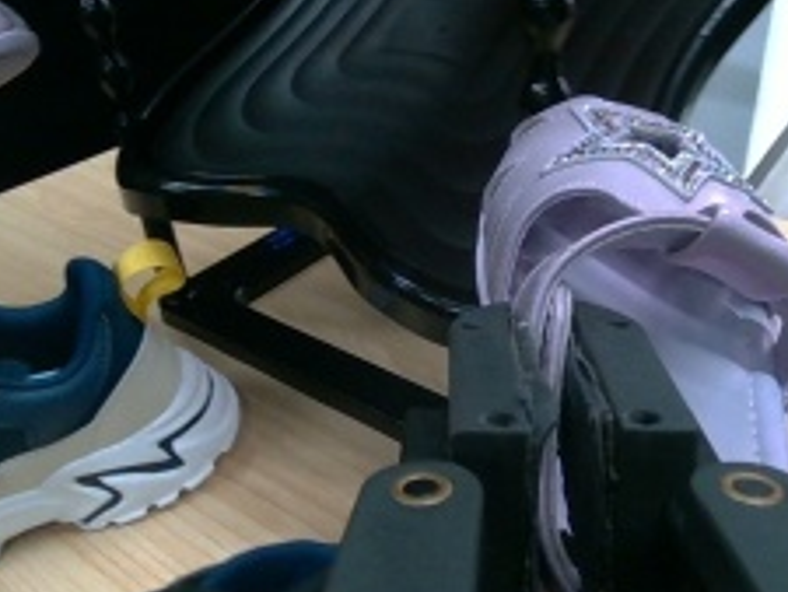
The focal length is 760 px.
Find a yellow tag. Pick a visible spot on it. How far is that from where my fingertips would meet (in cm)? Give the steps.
Where the fingertips would meet: at (534, 379), depth ≈ 11.2 cm
Yellow tag: at (148, 260), depth ≈ 31.1 cm
Forward = object depth - fingertip depth = 31.1 - 11.2 = 19.9 cm
Right of the fingertips ≈ -14.2 cm
Down from the fingertips ≈ -3.4 cm
Straight-line distance = √(forward² + right² + down²) = √(19.9² + (-14.2)² + (-3.4)²) = 24.7 cm
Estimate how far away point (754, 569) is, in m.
0.060
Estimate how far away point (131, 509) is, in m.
0.327
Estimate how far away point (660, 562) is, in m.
0.078
